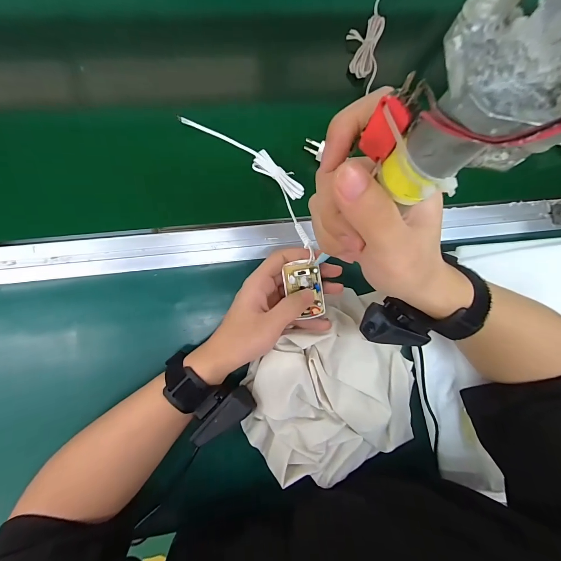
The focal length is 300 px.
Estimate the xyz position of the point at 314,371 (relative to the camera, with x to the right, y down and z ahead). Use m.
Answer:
(0.036, 0.096, 0.316)

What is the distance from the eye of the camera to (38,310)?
0.32 metres

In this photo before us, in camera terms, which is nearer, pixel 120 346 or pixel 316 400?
pixel 316 400

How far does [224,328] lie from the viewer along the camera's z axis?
0.975 feet

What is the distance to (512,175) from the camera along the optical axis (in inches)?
19.48

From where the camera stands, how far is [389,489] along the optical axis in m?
0.32

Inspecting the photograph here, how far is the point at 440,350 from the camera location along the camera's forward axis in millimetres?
354

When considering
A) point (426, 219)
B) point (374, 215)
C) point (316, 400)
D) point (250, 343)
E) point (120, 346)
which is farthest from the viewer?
point (120, 346)

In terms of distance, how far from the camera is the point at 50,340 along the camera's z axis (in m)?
0.33

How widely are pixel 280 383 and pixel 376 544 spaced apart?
0.18 meters

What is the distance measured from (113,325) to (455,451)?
422 millimetres

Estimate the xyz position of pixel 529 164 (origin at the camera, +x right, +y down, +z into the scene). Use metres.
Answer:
(0.389, -0.182, 0.470)

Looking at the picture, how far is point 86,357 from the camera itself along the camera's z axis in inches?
13.86

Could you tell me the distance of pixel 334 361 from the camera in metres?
0.34

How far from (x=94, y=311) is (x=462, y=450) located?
1.460 ft

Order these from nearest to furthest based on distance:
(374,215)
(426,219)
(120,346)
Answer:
(374,215) → (426,219) → (120,346)

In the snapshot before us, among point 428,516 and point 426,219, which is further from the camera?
point 428,516

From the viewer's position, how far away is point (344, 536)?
0.31 metres

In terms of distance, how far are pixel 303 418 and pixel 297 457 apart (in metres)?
0.04

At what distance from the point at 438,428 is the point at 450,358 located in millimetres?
81

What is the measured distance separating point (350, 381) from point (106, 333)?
290 mm

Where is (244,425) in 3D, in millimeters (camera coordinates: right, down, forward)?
(-41, 166, 345)
